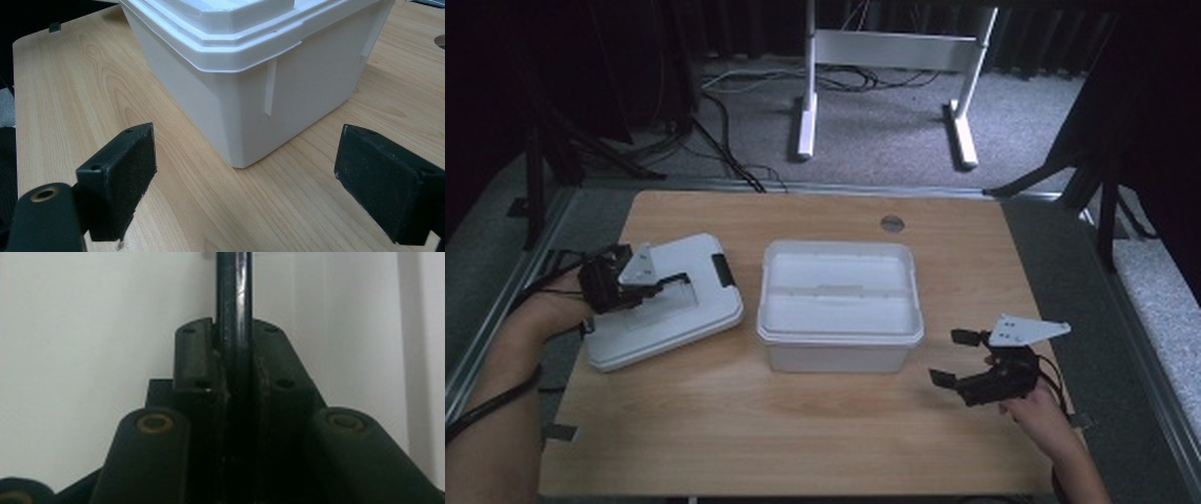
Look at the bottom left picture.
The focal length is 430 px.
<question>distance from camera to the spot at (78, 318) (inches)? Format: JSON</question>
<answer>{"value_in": 9.9}</answer>
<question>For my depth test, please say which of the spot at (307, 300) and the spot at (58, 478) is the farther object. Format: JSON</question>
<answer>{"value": "spot at (58, 478)"}</answer>
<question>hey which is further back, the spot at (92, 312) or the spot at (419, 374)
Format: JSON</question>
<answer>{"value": "spot at (92, 312)"}</answer>
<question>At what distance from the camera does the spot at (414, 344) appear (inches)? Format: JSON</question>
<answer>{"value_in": 7.0}</answer>
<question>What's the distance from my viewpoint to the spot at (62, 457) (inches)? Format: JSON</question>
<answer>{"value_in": 9.6}</answer>
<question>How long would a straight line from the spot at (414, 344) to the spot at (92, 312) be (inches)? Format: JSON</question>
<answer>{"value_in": 6.7}</answer>
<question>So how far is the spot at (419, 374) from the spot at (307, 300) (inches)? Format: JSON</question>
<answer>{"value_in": 2.2}</answer>
